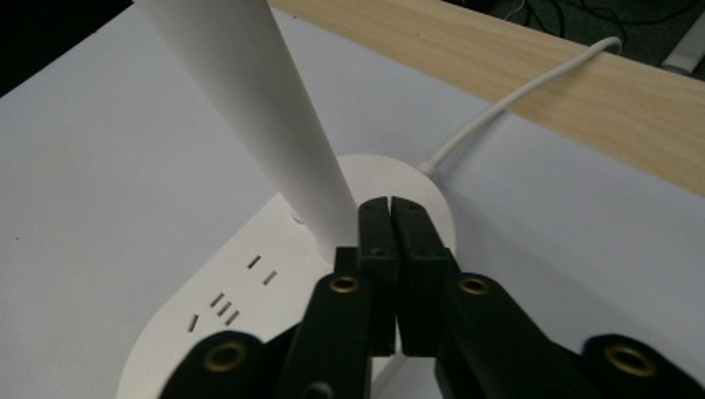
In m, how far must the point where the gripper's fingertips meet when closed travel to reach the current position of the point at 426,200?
0.07

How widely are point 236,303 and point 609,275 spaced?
0.17 meters

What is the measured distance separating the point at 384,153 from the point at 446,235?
0.08 meters

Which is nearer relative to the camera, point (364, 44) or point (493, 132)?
point (493, 132)

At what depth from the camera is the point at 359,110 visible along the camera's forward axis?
0.816 ft

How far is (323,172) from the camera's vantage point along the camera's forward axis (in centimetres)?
10.1

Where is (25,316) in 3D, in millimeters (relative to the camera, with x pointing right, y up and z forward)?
(-207, -75, 228)

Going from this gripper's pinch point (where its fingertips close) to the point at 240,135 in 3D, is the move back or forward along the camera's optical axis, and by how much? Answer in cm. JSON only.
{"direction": "back", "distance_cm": 3.2}

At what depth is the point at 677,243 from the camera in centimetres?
16.5

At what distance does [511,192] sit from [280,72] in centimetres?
15.6

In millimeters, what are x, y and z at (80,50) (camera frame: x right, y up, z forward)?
(-287, 157, 379)

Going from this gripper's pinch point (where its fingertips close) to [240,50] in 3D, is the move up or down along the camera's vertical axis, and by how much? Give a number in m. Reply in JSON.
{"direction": "up", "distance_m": 0.037}

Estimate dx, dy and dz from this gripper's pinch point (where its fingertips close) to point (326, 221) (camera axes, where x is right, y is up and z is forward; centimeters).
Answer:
(-1.7, -0.1, 0.2)

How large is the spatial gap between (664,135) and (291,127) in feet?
0.77

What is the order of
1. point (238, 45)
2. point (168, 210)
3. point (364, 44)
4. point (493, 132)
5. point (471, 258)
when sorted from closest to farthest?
point (238, 45) → point (471, 258) → point (493, 132) → point (168, 210) → point (364, 44)

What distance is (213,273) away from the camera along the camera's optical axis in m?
0.18

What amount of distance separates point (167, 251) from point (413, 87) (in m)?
0.19

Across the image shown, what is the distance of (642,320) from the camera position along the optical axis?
153mm

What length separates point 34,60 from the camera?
0.42 m

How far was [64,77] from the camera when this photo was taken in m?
0.36

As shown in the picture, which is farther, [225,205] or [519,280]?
[225,205]

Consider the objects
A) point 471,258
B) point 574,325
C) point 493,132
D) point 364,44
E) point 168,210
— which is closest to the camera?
point 574,325

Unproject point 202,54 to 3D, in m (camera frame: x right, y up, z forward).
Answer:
(-0.029, 0.028, 0.069)

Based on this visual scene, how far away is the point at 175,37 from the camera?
0.203 feet

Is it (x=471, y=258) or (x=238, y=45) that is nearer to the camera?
(x=238, y=45)

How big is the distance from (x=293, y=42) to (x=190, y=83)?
0.09 meters

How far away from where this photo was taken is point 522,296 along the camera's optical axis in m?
0.17
